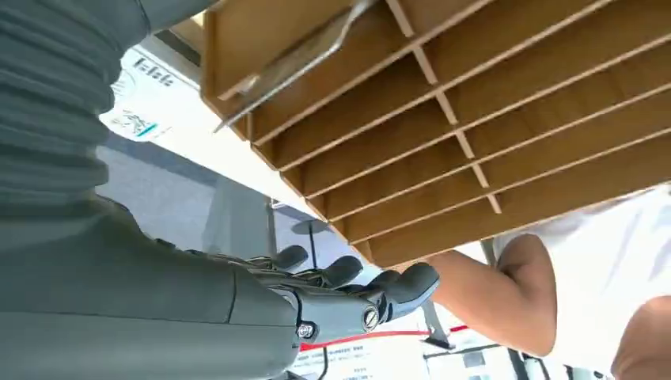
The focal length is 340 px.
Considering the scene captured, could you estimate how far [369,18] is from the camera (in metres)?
0.17

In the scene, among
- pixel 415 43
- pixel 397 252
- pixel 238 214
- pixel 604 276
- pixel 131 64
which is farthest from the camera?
pixel 238 214

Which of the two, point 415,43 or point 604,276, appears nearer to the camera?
point 415,43

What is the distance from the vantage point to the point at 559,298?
0.58 m

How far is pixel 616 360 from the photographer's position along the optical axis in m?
0.58

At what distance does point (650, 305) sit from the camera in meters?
0.57

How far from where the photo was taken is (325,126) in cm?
19.2

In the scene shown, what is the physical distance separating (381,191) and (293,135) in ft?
0.21

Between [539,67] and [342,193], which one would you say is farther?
[342,193]

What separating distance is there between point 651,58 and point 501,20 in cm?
7.5

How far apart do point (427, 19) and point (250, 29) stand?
90 millimetres

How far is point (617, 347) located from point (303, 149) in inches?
27.16

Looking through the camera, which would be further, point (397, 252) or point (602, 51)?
point (397, 252)

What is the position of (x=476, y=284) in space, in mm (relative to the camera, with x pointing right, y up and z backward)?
(240, -157, -581)

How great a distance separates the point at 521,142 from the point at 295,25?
0.420 feet

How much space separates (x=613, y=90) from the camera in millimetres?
163

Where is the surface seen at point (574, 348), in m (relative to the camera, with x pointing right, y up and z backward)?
(0.411, -0.270, -0.584)

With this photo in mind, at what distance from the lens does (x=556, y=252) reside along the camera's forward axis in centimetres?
59.5

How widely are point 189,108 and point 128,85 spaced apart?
3.8cm

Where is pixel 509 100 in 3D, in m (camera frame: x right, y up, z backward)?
(0.084, 0.045, -0.165)

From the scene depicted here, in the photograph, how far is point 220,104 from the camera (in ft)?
0.58

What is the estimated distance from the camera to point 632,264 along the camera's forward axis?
1.901ft

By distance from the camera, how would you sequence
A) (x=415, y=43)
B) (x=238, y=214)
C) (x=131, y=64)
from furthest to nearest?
(x=238, y=214) → (x=131, y=64) → (x=415, y=43)
